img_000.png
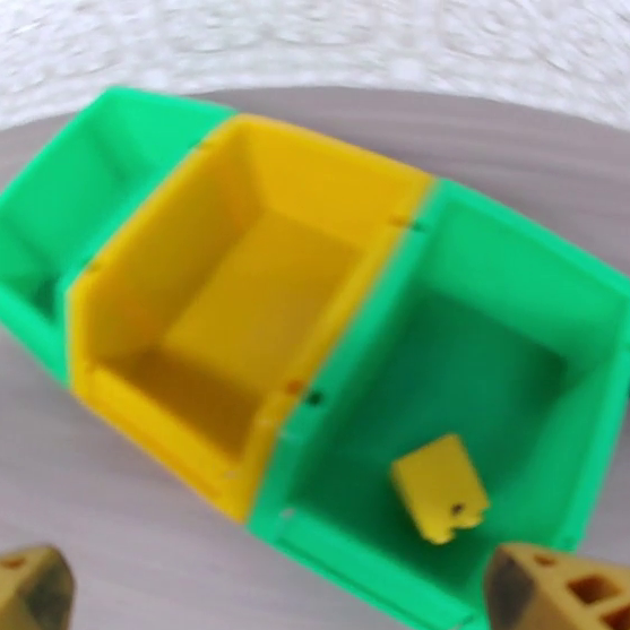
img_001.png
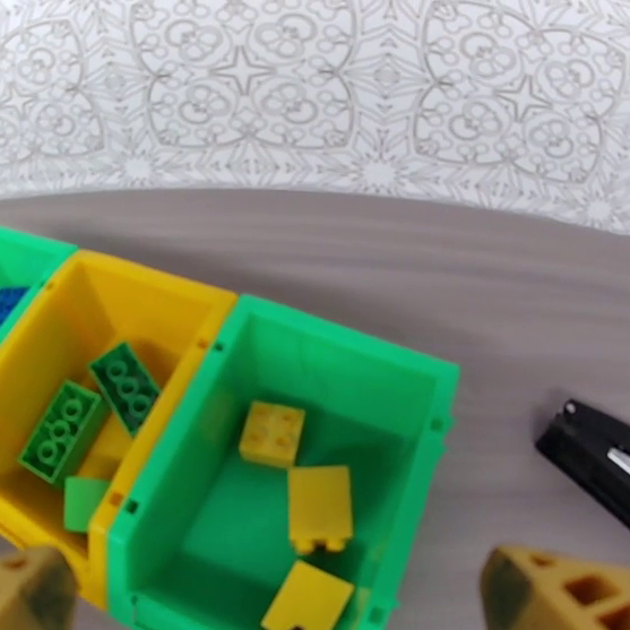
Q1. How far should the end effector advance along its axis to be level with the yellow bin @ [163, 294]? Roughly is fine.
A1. roughly 0.19 m

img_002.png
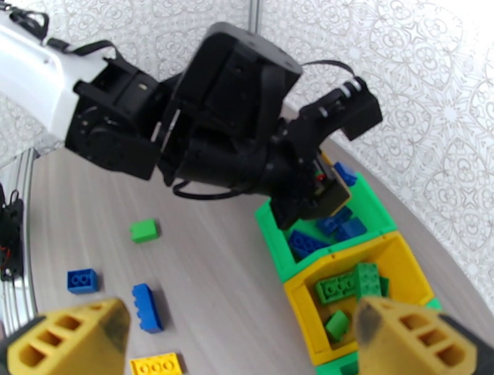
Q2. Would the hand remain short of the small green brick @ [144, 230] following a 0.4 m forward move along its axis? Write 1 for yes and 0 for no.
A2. 0

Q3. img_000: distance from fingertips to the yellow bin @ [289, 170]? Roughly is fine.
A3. roughly 0.22 m

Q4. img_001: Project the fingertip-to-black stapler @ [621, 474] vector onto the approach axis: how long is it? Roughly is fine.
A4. roughly 0.11 m

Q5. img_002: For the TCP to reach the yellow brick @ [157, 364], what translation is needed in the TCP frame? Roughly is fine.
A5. 0.11 m left; 0.22 m down; 0.06 m forward

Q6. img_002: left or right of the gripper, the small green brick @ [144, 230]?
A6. left

